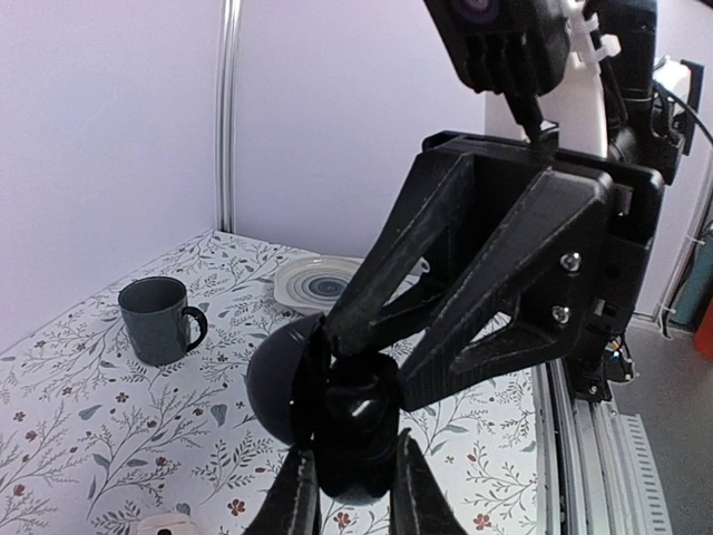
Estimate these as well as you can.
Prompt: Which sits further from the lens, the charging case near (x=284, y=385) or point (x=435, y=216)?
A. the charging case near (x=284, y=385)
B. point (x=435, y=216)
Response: B

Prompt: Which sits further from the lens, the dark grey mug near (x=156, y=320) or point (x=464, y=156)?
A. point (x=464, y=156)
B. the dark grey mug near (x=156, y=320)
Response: B

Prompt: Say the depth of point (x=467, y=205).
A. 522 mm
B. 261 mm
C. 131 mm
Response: C

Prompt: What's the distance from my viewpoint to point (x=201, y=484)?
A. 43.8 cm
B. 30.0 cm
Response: B

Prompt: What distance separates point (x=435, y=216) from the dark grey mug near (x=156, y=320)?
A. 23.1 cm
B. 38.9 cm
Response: B

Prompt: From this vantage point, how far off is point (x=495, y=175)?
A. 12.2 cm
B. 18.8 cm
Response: A

